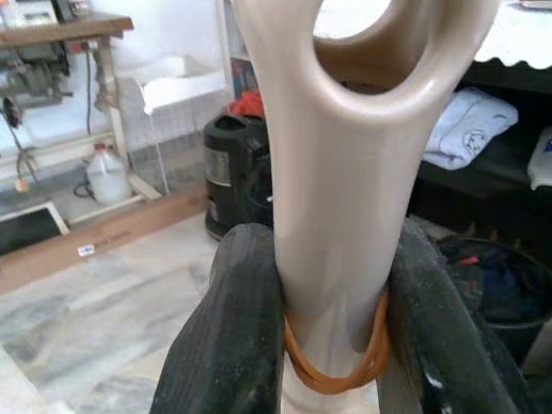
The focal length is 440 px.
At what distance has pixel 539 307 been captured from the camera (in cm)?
83.0

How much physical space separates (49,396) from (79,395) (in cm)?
7.0

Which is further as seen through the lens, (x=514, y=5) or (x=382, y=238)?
(x=514, y=5)

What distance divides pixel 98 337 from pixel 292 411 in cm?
120.2

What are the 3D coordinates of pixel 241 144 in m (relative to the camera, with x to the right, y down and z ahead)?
(-0.100, -0.184, 1.294)

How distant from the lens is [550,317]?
78.4cm

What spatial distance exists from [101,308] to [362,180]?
1.342 metres

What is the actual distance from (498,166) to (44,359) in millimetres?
1179

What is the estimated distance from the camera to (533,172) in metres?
0.831

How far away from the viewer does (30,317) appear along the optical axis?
1.250 m

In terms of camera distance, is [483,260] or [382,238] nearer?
[382,238]

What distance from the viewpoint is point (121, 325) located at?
3.936ft

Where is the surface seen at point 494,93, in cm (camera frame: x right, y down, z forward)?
(51.4, -26.7, 100.6)

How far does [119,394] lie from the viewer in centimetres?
101.2

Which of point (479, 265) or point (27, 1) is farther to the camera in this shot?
point (27, 1)

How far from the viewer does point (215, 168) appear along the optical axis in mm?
1370

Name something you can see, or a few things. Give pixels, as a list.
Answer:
- orange rubber band [330, 384]

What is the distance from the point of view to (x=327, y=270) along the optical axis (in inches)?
2.73
